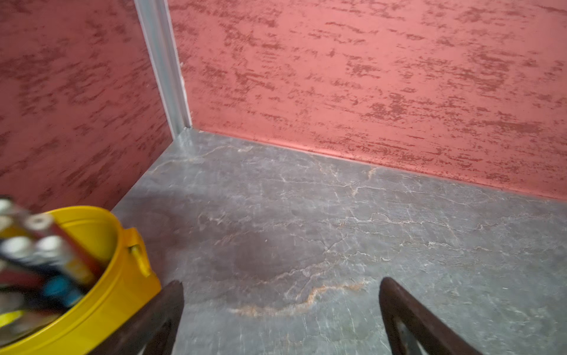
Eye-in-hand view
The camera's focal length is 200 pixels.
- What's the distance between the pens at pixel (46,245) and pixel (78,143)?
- Approximately 24.6 cm.
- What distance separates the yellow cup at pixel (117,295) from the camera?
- Roughly 14.8 cm from the viewpoint.
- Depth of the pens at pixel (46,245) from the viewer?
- The depth is 8.4 cm.
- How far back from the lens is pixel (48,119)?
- I'd say 22.1 cm.
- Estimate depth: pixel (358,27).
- Close to 31.1 cm.
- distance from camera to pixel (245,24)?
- The depth is 33.1 cm.
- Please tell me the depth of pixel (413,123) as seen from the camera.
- 39.3 cm or so.
